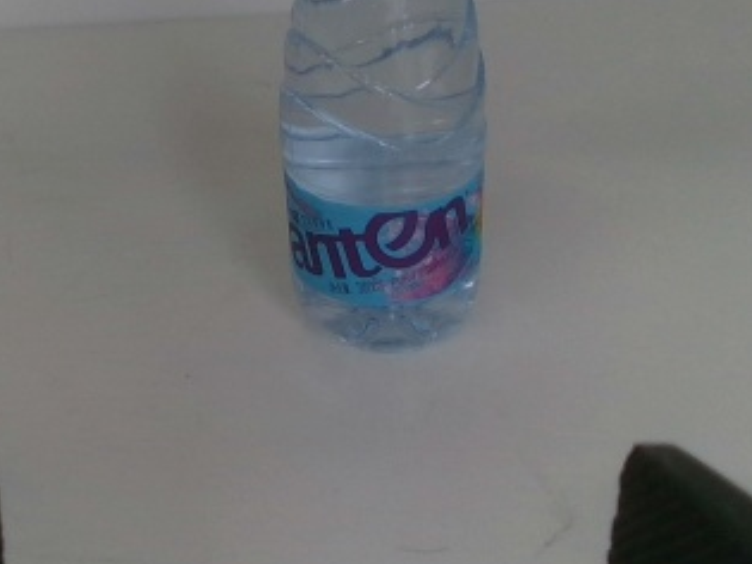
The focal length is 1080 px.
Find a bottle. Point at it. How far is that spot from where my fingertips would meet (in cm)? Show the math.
Where the fingertips would meet: at (309, 514), depth ≈ 11.9 cm
Bottle: at (380, 51), depth ≈ 30.5 cm
Forward = object depth - fingertip depth = 30.5 - 11.9 = 18.6 cm
Right of the fingertips ≈ 3.0 cm
Down from the fingertips ≈ -8.1 cm
Straight-line distance = √(forward² + right² + down²) = √(18.6² + 3.0² + (-8.1)²) = 20.5 cm
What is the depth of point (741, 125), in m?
0.475
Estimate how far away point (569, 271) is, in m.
0.398
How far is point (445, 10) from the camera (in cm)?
30.4
